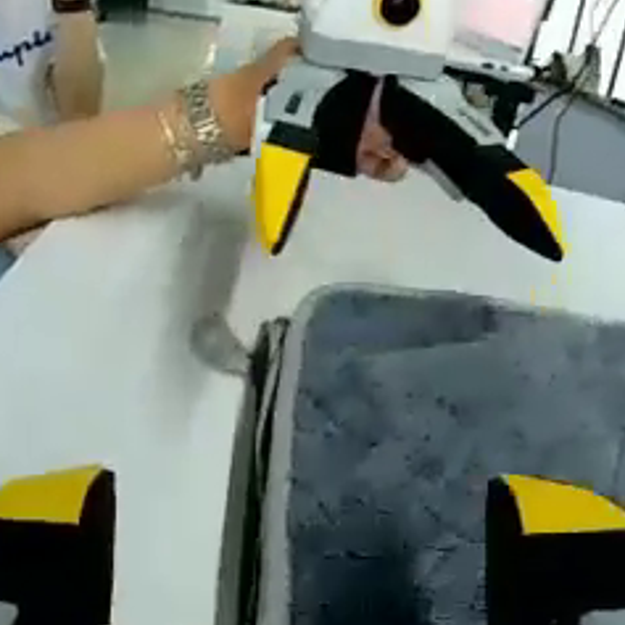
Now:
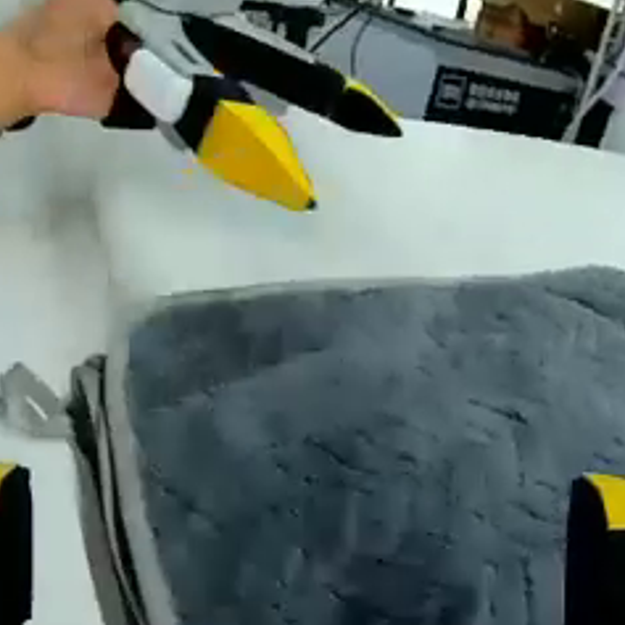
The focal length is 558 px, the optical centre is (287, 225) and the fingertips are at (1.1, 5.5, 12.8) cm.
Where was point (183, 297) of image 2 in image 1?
[365, 286]
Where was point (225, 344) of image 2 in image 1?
[389, 327]
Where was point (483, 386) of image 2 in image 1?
[604, 405]
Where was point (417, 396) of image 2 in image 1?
[542, 401]
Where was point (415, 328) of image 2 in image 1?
[557, 349]
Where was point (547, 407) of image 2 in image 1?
out of view
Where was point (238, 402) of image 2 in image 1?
[389, 370]
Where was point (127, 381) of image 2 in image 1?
[303, 342]
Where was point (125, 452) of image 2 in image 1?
[288, 384]
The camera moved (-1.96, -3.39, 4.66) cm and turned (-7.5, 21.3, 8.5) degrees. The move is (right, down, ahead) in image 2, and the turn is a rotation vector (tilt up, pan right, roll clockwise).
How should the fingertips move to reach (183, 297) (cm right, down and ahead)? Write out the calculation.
Match in image 1: (365, 286)
Lens distortion: small
Corrected for the turn = (365, 286) rotated by (7.5, -21.3, -8.5) degrees = (158, 216)
Disparity in y = 216 - 297 = -81 px
Pixels from centre = 216 - 225 = -9 px
Depth = (focal length * move down - pixels from centre * move ahead) / disparity = (558 * (-3.39) - (-9) * 4.66) / (-81) = (-1891.62 - (-41.94)) / (-81) = -1849.68 / (-81) = 22.8 cm
Right of the camera = (x - centre x) * depth / focal length = (183 - 287) * 22.8 / 558 = -4.2 cm
Down from the camera = (y - centre y) * depth / focal length = (297 - 225) * 22.8 / 558 = 2.9 cm
Offset = (right, down, depth) - fingertips = (-4.2, 2.9, 22.8) - (1.1, 5.5, 12.8) = (-5.3, -2.6, 10.0) cm
Is that point where the fingertips would close? no
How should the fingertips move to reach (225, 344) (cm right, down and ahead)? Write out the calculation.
Match in image 1: (389, 327)
Lens distortion: small
Corrected for the turn = (389, 327) rotated by (7.5, -21.3, -8.5) degrees = (188, 252)
Disparity in y = 252 - 344 = -92 px
Pixels from centre = 252 - 225 = 27 px
Depth = (focal length * move down - pixels from centre * move ahead) / disparity = (558 * (-3.39) - 27 * 4.66) / (-92) = (-1891.62 - 125.82) / (-92) = -2017.44 / (-92) = 21.9 cm
Right of the camera = (x - centre x) * depth / focal length = (225 - 287) * 21.9 / 558 = -2.4 cm
Down from the camera = (y - centre y) * depth / focal length = (344 - 225) * 21.9 / 558 = 4.7 cm
Offset = (right, down, depth) - fingertips = (-2.4, 4.7, 21.9) - (1.1, 5.5, 12.8) = (-3.5, -0.8, 9.1) cm
Is that point where the fingertips would close? no
